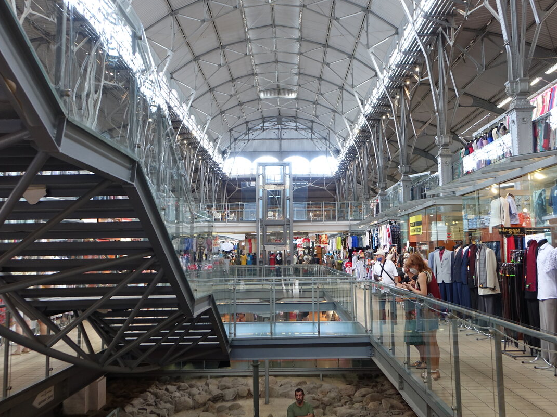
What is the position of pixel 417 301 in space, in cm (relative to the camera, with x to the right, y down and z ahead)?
(166, 111, 577)

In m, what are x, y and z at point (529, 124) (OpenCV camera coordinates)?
(5.01, -1.68, 9.60)

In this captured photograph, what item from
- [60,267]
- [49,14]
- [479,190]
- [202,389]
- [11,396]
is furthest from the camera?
[202,389]

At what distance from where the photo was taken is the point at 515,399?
341 centimetres

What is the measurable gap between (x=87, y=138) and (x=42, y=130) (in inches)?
22.2

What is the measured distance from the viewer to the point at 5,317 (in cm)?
662

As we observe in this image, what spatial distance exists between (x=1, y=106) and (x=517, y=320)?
282 inches

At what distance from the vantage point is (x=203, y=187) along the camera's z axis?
3528 centimetres

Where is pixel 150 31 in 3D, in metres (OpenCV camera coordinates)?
(-5.64, -7.80, 21.64)

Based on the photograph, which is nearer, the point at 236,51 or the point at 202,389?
the point at 202,389

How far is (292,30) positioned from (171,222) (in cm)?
2340

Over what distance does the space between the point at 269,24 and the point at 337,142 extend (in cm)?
1806

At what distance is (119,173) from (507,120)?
9137 mm

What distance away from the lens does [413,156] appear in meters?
36.6

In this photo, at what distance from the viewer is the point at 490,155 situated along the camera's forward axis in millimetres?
11424

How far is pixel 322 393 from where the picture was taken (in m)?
12.8

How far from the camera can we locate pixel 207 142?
3340 cm

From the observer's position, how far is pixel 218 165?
39017 mm

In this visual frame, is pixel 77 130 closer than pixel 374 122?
Yes

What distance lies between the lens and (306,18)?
24851 mm

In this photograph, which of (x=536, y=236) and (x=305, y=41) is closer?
(x=536, y=236)

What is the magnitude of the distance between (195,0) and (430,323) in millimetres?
20380

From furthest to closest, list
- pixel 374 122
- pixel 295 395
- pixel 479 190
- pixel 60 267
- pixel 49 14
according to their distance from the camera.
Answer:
pixel 374 122 > pixel 479 190 > pixel 295 395 > pixel 60 267 > pixel 49 14
